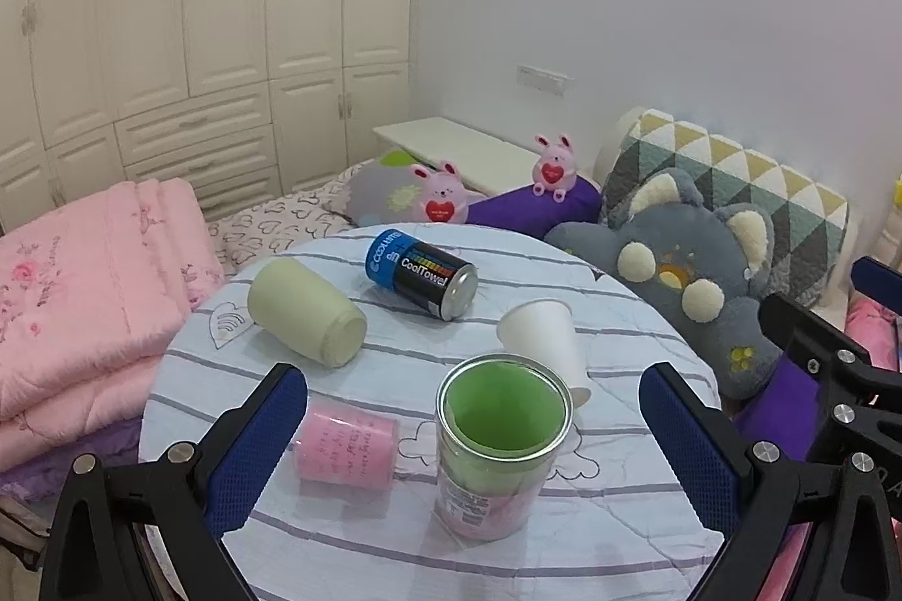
Q: Could you estimate how far the blue-black can seen at [421, 272] is from the camera, in centimetres?
A: 39.6 cm
Q: Could you estimate how far the grey plush toy seen at [695, 278] is from the camera, in centimetres?
A: 76.1 cm
Q: Could you estimate how far the white paper cup seen at [545, 344] is from the camera, in centimetres?
A: 31.7 cm
Q: Could you estimate how far the pink cup seen at [349, 448] is from the camera, in centimetres?
A: 23.3 cm
Q: Could you estimate how far the round table seen at [414, 572] is from the camera, in centimetres?
A: 19.9 cm
Q: Could you estimate how far the cream cup seen at [307, 311] is from the camera, in centimetres?
A: 32.8 cm
Q: Give me the longest visible dimension of the blue-black can seen at [421, 272]. Use centimetres.
A: 12.3 cm
